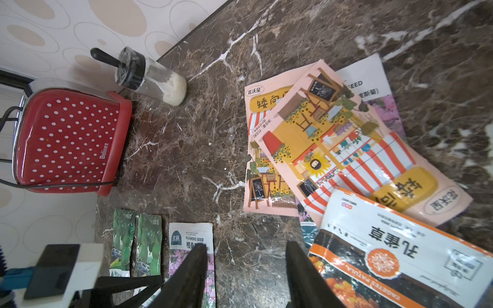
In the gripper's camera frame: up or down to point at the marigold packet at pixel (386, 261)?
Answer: Down.
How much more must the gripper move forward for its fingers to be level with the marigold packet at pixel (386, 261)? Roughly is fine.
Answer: 3 centimetres.
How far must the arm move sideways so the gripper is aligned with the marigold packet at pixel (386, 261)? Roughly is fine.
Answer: 12 centimetres right.
